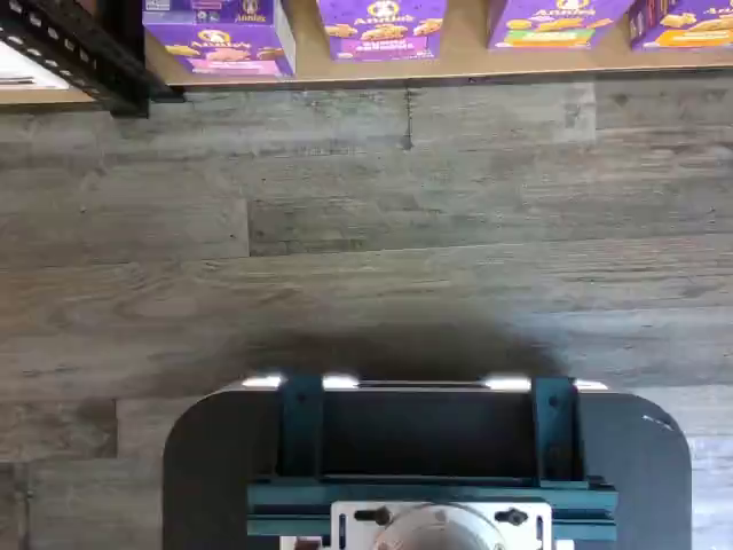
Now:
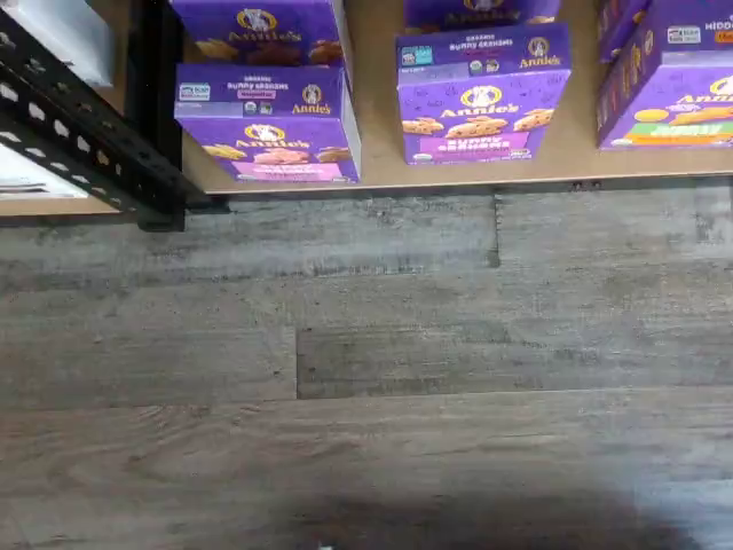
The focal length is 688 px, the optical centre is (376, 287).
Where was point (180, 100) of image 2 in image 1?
[146, 10]
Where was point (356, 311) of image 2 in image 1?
[296, 185]
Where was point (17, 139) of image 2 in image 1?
[21, 42]
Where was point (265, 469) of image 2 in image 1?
[225, 310]
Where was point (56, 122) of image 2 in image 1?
[49, 27]
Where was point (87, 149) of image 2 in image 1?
[72, 48]
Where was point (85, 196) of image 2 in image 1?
[66, 87]
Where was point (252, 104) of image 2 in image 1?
[203, 14]
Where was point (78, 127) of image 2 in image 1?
[65, 31]
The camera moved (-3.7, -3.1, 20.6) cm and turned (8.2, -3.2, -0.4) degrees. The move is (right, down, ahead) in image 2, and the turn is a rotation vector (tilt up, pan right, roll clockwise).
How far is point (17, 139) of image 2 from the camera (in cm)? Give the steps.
In image 1: (21, 42)
Lens distortion: small
With the camera's turn undone = (21, 42) rotated by (-8.2, 3.2, 0.4) degrees = (82, 151)
Shift in x = 82 - 17 = 65 px
Pixels from centre = 82 - 376 = -294 px
Depth = (focal length * move right - pixels from centre * move ahead) / shift = (688 * (-3.7) - (-294) * 20.6) / 65 = (-2545.6 - (-6056.4)) / 65 = 3510.8 / 65 = 54.0 cm
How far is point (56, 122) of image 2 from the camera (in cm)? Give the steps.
In image 1: (49, 27)
Lens distortion: small
With the camera's turn undone = (49, 27) rotated by (-8.2, 3.2, 0.4) degrees = (109, 137)
Shift in x = 109 - 56 = 53 px
Pixels from centre = 109 - 376 = -267 px
Depth = (focal length * move right - pixels from centre * move ahead) / shift = (688 * (-3.7) - (-267) * 20.6) / 53 = (-2545.6 - (-5500.2)) / 53 = 2954.6 / 53 = 55.7 cm
